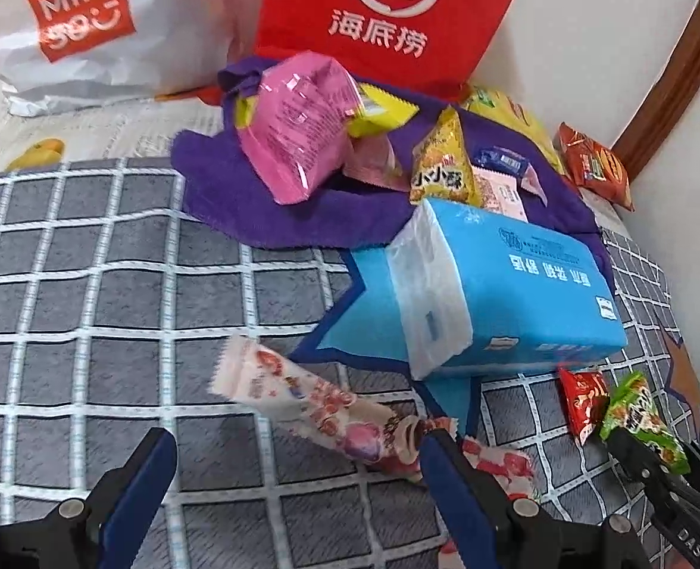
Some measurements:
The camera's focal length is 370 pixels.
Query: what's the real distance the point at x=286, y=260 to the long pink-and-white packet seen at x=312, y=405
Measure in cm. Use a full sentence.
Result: From the point at x=286, y=260 to the long pink-and-white packet seen at x=312, y=405 it is 9.7 centimetres.
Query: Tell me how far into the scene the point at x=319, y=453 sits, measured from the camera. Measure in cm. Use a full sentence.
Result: The z-distance from the camera to the point at x=319, y=453 is 15.1 centimetres.
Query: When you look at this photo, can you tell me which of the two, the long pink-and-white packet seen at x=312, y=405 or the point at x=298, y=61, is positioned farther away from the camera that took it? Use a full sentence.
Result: Checking the long pink-and-white packet seen at x=312, y=405 against the point at x=298, y=61, the farther from the camera turns out to be the point at x=298, y=61.
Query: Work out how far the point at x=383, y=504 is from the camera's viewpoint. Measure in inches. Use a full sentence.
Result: The point at x=383, y=504 appears at a camera distance of 5.7 inches.
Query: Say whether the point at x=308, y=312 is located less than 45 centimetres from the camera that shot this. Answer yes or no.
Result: Yes.
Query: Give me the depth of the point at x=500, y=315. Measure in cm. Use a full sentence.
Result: In camera coordinates, the point at x=500, y=315 has a depth of 15.9 centimetres.
